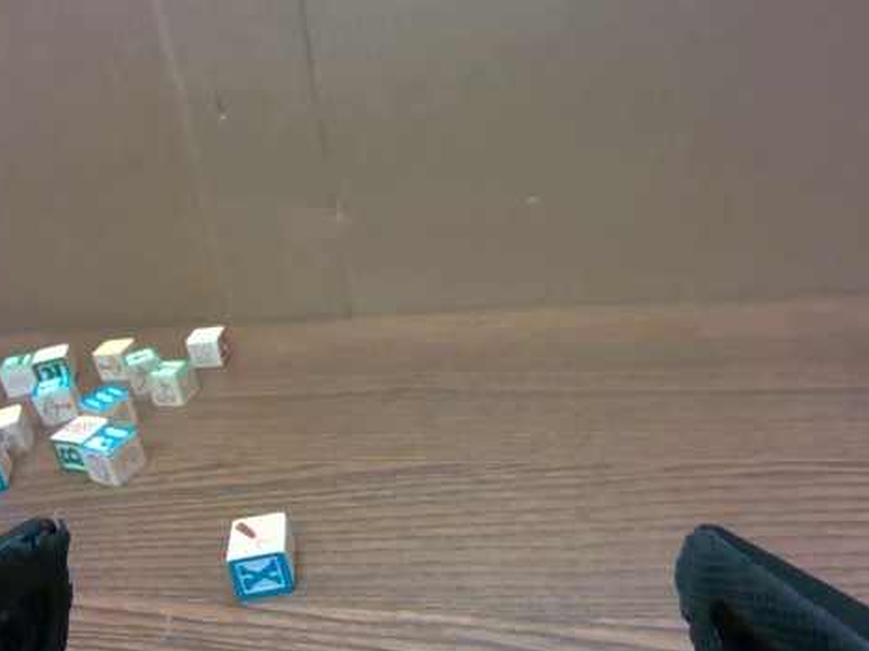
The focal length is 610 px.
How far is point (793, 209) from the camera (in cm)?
53.9
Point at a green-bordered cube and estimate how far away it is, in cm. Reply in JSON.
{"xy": [170, 380], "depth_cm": 51.6}
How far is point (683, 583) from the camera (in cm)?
9.7
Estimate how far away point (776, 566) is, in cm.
7.8
